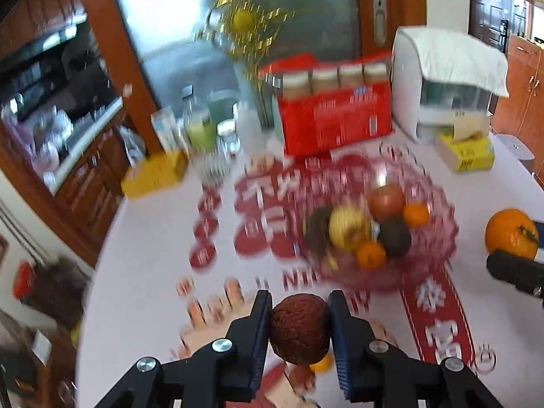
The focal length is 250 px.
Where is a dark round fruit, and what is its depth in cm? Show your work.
Pixel: (394, 236)
Endpoints: (385, 220), (405, 254)
Span in pixels = √((405 - 385)² + (254 - 220)²) = 39 px
Physical span ≈ 6.0 cm
Depth = focal length × physical span / span in pixels = 250 × 6.0 / 39 = 38.5 cm
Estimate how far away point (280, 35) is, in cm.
49.6
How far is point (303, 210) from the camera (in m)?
0.406
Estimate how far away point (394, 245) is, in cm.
35.5
